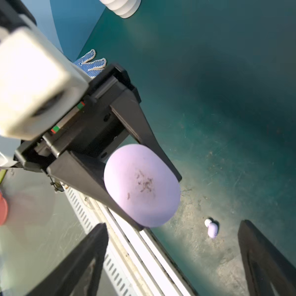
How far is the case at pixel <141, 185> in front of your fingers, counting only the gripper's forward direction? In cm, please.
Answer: I'd say 1.9 cm.
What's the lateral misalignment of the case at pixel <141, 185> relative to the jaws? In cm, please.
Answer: From here, 1.5 cm left.
